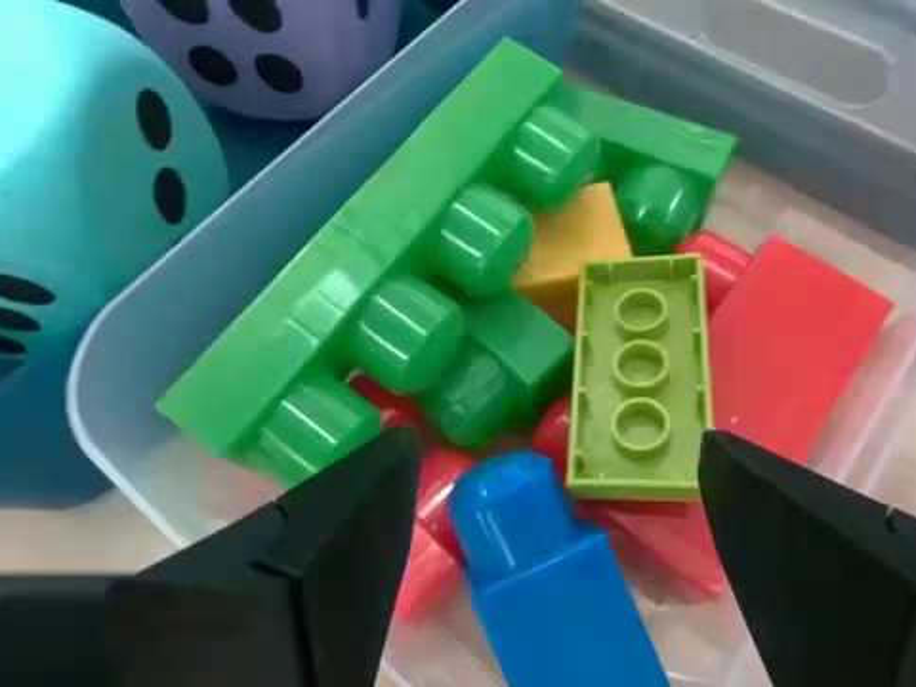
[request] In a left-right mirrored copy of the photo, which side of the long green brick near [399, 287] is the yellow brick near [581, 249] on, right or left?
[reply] left
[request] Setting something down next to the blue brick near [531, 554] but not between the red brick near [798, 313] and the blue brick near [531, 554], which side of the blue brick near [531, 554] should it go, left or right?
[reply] left
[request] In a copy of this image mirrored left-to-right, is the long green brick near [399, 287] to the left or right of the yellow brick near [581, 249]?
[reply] right
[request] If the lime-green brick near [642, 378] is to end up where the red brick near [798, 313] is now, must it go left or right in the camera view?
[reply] right
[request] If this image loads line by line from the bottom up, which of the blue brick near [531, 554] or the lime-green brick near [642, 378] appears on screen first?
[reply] the blue brick
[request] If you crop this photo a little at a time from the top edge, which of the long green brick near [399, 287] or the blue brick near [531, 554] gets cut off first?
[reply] the long green brick
